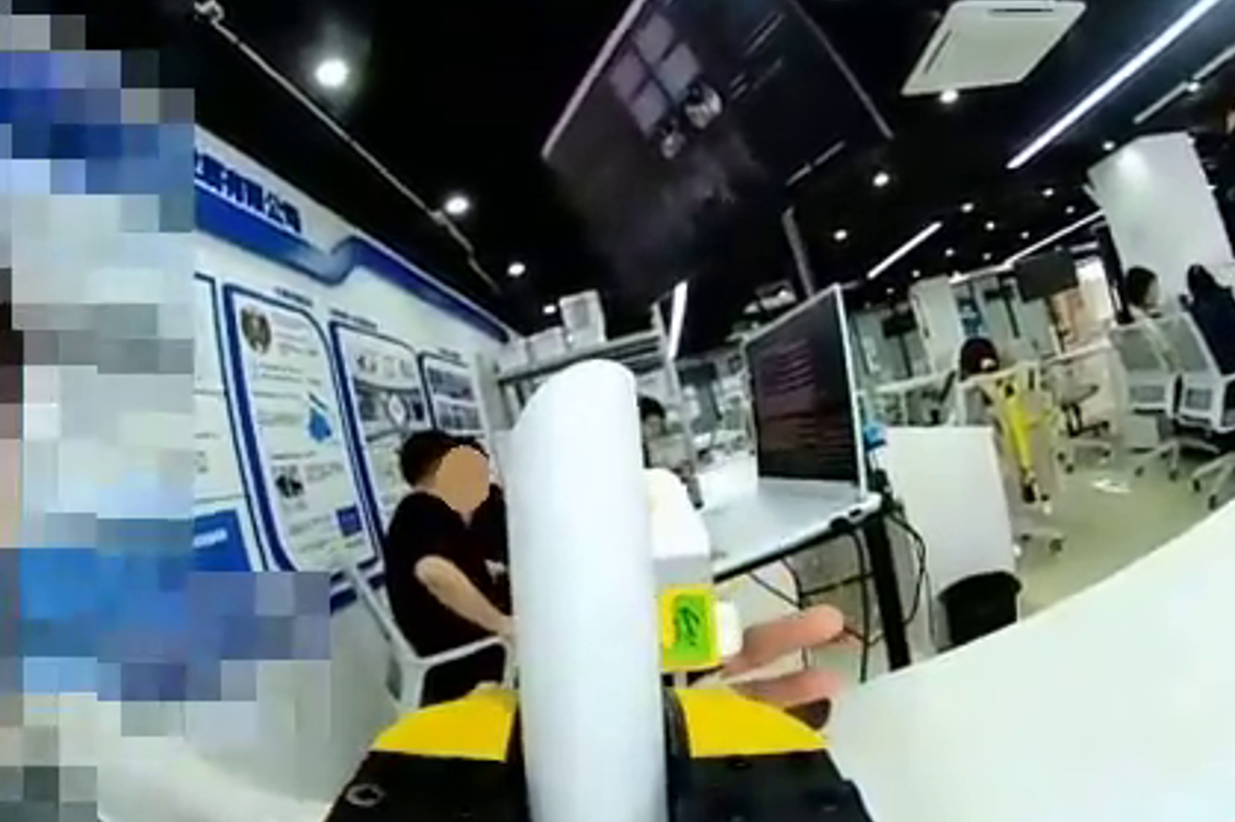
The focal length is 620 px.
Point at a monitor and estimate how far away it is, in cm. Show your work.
Pixel: (800, 360)
Opposite edges: (792, 310), (813, 479)
Apparent size = √((813 - 792)² + (479 - 310)²) = 170 px
Real size ≈ 22.2 cm
Depth = focal length · real size / apparent size = 620 · 22.2 / 170 = 81.0 cm
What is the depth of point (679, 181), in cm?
81.6
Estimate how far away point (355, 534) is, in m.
2.33
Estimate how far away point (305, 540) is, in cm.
197.5
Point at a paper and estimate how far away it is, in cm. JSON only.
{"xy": [576, 452], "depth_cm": 9.8}
